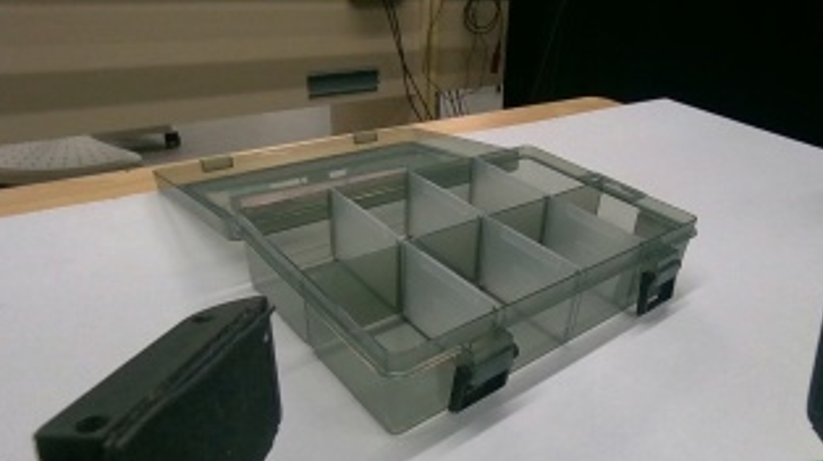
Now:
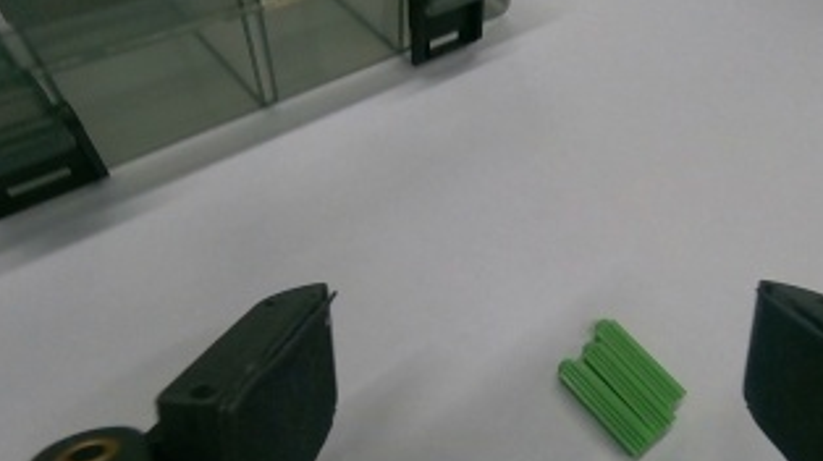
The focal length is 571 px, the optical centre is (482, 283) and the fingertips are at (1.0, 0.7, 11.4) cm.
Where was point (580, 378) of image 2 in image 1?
out of view
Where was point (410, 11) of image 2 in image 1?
[641, 285]
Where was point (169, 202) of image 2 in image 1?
[535, 400]
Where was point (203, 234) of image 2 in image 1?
[563, 418]
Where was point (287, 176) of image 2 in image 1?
[592, 384]
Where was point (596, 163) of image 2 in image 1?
[771, 369]
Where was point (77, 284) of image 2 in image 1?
[510, 446]
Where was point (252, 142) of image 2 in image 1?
[564, 364]
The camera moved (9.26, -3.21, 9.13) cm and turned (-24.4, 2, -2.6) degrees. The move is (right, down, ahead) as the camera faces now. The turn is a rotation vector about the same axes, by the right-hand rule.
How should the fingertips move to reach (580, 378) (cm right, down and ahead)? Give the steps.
In image 1: out of view, so can't triangulate
Estimated depth ~ 13.1 cm
Right of the camera = (x - centre x) * depth / focal length = (580 - 482) * 13.1 / 571 = 2.2 cm
Down from the camera = (y - centre y) * depth / focal length = (378 - 283) * 13.1 / 571 = 2.2 cm
Offset = (right, down, depth) - fingertips = (2.2, 2.2, 13.1) - (1.0, 0.7, 11.4) = (1.2, 1.5, 1.7) cm
Would closing now pinch that exact spot? no
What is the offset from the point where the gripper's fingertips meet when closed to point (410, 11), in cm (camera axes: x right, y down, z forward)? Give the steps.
In image 1: (641, 285)
Lens distortion: small
Without the rotation = (641, 285) rotated by (24.4, -2, 2.6) degrees = (639, 36)
Parallax in x = 639 - 410 = 229 px
Pixels from centre = 639 - 482 = 157 px
Depth = (focal length * move right - pixels from centre * move ahead) / parallax = (571 * 9.26 - 157 * 9.13) / 229 = (5287.46 - 1433.41) / 229 = 3854.05 / 229 = 16.8 cm
Right of the camera = (x - centre x) * depth / focal length = (410 - 482) * 16.8 / 571 = -2.1 cm
Down from the camera = (y - centre y) * depth / focal length = (11 - 283) * 16.8 / 571 = -8.0 cm
Offset = (right, down, depth) - fingertips = (-2.1, -8.0, 16.8) - (1.0, 0.7, 11.4) = (-3.1, -8.7, 5.4) cm
Would closing now pinch that exact spot? no
